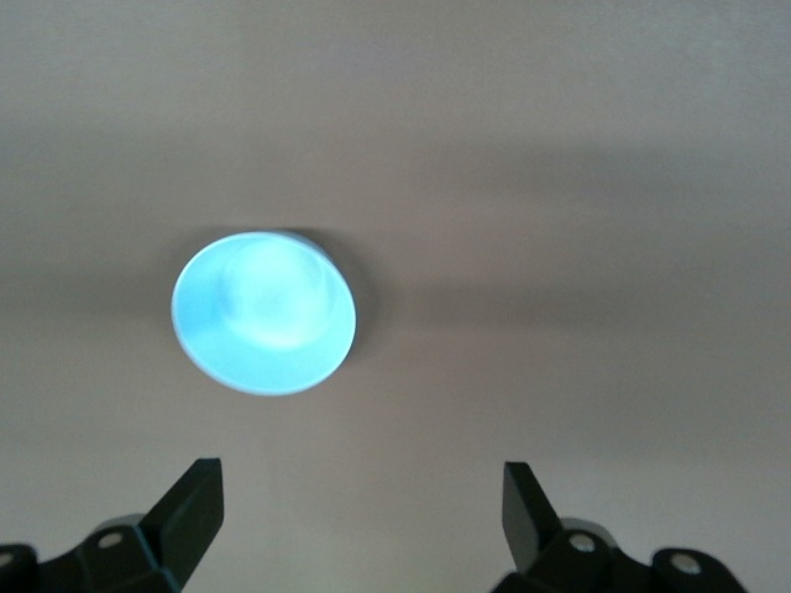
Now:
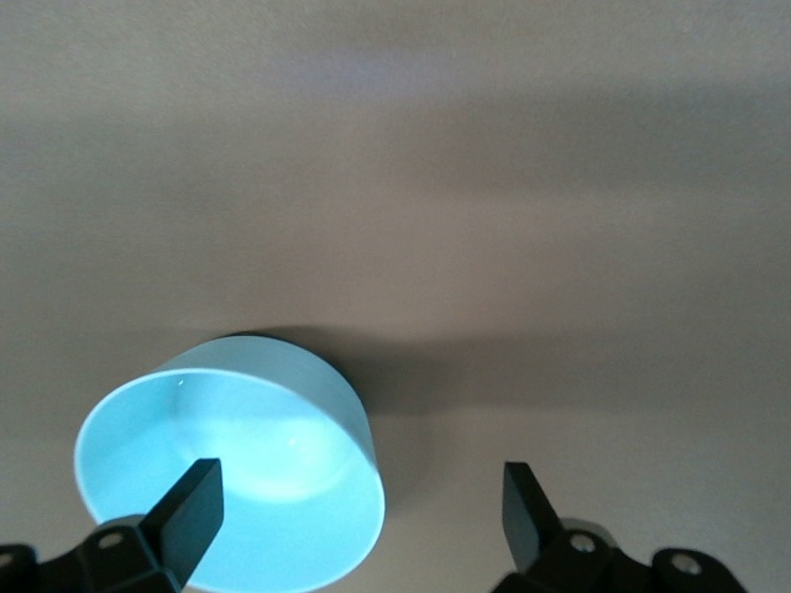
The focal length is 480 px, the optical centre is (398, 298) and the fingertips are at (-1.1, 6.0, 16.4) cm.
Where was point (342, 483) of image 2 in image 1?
[327, 331]
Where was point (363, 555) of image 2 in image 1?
[337, 365]
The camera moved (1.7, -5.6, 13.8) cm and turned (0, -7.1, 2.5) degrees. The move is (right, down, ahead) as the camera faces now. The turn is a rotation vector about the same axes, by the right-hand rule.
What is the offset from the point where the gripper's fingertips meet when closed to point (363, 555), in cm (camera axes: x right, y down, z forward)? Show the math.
Match in image 1: (337, 365)
Lens distortion: small
Without the rotation = (337, 365) rotated by (0, 7.1, -2.5) degrees = (400, 366)
Disparity in y = 366 − 555 = -189 px
Pixels from centre = 366 − 298 = 68 px
Depth = (focal length × move down − pixels from centre × move ahead) ÷ disparity = (480 × (-5.6) − 68 × 13.8) ÷ (-189) = (-2688 − 938.4) ÷ (-189) = -3626.4 ÷ (-189) = 19.2 cm
Right of the camera = (x − centre x) × depth ÷ focal length = (363 − 398) × 19.2 ÷ 480 = -1.4 cm
Down from the camera = (y − centre y) × depth ÷ focal length = (555 − 298) × 19.2 ÷ 480 = 10.3 cm
Offset = (right, down, depth) − fingertips = (-1.4, 10.3, 19.2) − (-1.1, 6.0, 16.4) = (-0.3, 4.3, 2.8) cm
If I closed now, would that point be between the fingertips? no
